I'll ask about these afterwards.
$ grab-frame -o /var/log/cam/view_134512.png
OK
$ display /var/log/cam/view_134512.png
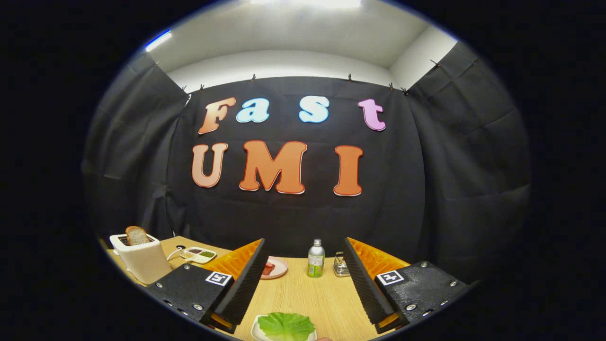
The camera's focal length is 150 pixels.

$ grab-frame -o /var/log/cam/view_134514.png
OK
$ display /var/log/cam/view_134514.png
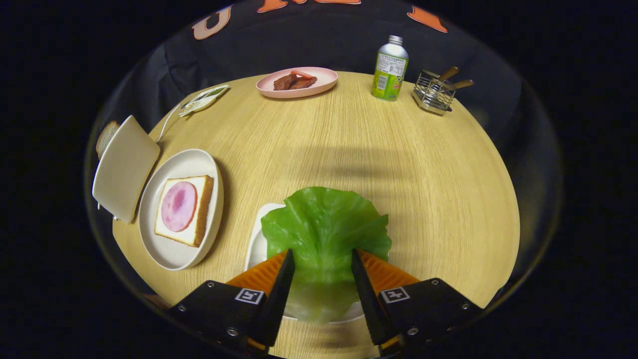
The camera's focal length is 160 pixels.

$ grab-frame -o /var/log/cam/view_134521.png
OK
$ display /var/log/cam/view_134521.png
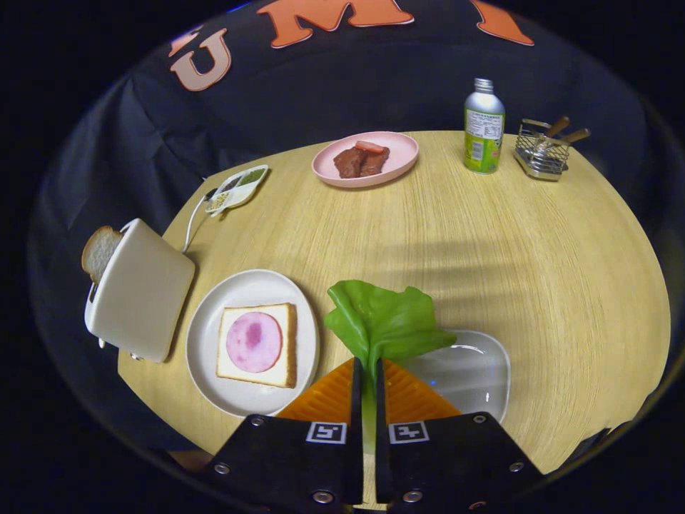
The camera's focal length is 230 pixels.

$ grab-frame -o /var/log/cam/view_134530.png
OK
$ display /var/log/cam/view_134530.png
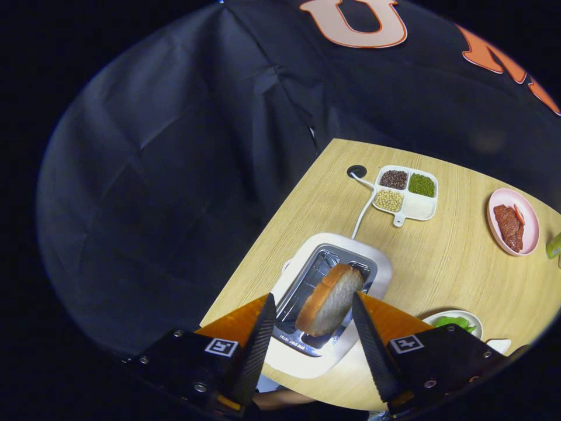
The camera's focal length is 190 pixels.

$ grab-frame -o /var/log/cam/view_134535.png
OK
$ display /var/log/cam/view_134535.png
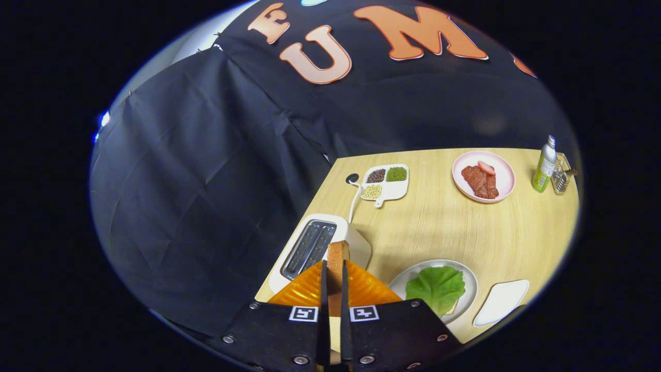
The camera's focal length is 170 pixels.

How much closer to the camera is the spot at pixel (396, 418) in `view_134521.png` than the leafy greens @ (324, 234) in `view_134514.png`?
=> 7.2 cm
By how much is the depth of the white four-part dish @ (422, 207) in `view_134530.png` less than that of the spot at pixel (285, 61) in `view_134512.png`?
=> 78.2 cm
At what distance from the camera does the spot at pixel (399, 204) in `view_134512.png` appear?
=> 79.2 cm
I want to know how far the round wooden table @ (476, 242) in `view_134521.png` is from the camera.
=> 25.6 cm
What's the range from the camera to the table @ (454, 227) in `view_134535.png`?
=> 33.1 cm
